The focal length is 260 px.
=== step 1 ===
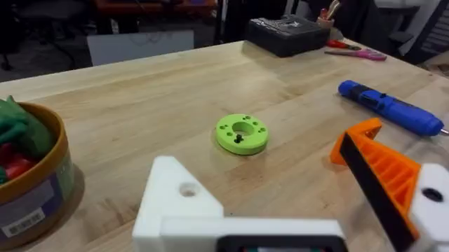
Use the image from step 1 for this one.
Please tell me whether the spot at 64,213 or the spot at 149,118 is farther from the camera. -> the spot at 149,118
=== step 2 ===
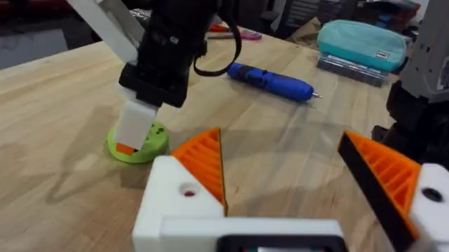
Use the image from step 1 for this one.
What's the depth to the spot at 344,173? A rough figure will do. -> roughly 398 millimeters
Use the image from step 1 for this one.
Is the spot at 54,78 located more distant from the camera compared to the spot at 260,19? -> no
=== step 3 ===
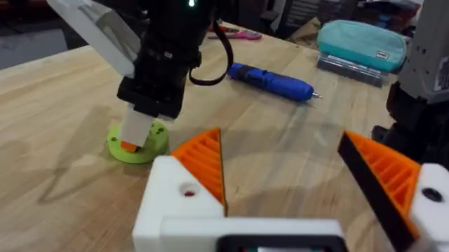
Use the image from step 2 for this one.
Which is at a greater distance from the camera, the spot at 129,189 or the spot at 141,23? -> the spot at 141,23
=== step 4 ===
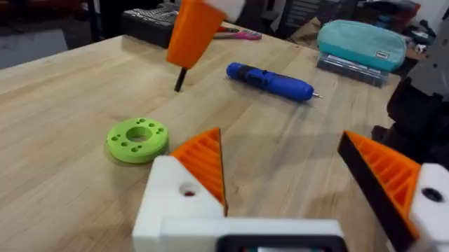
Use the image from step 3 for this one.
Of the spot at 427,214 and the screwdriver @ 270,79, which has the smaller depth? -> the spot at 427,214
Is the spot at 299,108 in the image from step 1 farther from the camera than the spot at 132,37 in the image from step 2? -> yes
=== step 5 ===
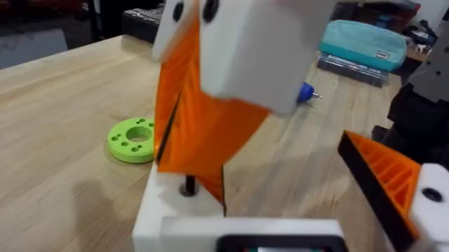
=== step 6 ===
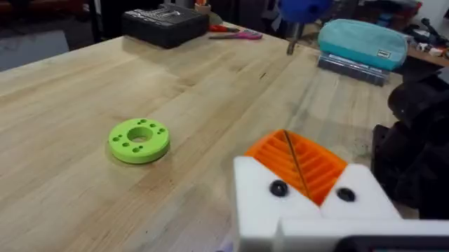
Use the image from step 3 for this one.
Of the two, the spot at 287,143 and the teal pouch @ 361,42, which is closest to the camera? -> the spot at 287,143
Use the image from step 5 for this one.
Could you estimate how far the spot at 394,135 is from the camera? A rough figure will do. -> roughly 379 millimeters
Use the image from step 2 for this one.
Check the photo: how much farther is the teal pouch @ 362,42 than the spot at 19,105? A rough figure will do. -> roughly 296 millimeters
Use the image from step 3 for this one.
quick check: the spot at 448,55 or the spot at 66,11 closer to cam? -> the spot at 66,11
